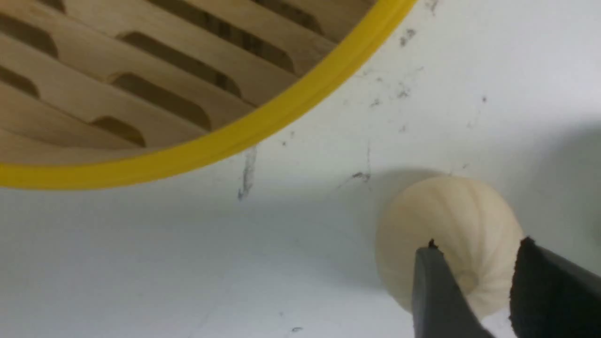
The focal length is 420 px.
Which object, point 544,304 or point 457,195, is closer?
point 544,304

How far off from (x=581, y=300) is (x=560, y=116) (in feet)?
0.327

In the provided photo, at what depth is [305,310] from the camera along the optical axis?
0.185m

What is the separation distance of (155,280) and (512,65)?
16.9cm

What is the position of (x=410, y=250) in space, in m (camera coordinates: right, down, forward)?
(0.034, 0.025, 0.142)

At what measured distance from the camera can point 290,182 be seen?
0.173 m

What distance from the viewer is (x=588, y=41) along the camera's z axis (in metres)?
0.156

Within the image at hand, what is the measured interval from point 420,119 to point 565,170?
2.35 inches

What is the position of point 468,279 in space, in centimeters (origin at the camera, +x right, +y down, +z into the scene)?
(5.0, 3.2, 13.4)

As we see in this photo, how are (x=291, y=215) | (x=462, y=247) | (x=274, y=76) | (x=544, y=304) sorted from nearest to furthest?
(x=544, y=304), (x=462, y=247), (x=274, y=76), (x=291, y=215)

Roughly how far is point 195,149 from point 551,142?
0.133 meters

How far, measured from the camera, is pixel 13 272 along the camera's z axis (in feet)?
0.617

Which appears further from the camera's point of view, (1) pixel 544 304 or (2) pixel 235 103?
(2) pixel 235 103

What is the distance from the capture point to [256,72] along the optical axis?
6.14 inches

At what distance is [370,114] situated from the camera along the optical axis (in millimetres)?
166

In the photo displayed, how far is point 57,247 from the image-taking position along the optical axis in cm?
18.4

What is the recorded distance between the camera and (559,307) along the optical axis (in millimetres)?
85

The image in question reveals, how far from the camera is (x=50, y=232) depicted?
0.182 meters

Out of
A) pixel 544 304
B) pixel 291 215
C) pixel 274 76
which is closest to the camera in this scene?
pixel 544 304

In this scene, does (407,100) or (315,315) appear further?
(315,315)

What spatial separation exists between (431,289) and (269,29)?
10.9 centimetres

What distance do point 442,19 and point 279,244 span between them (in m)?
0.108

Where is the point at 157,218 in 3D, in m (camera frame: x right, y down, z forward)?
(-0.064, 0.018, 0.179)
